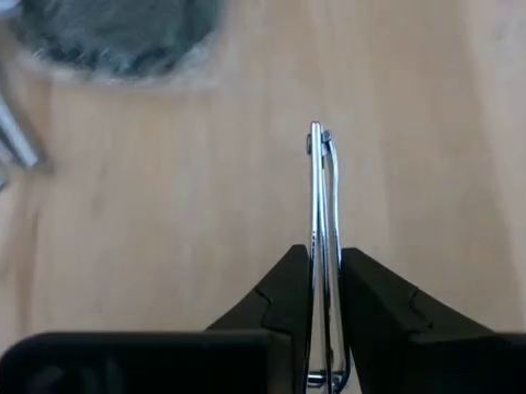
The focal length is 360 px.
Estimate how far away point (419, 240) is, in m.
0.139
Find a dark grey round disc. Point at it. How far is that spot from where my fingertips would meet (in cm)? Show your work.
Where the fingertips would meet: at (320, 259), depth ≈ 10.9 cm
Dark grey round disc: at (125, 38), depth ≈ 15.1 cm
Ahead = object depth − fingertip depth = 15.1 − 10.9 = 4.2 cm
Right of the fingertips ≈ -7.9 cm
Down from the fingertips ≈ -8.7 cm
Total distance = √(ahead² + right² + down²) = √(4.2² + (-7.9)² + (-8.7)²) = 12.5 cm
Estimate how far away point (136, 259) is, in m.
0.134
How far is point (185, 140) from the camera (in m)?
0.145
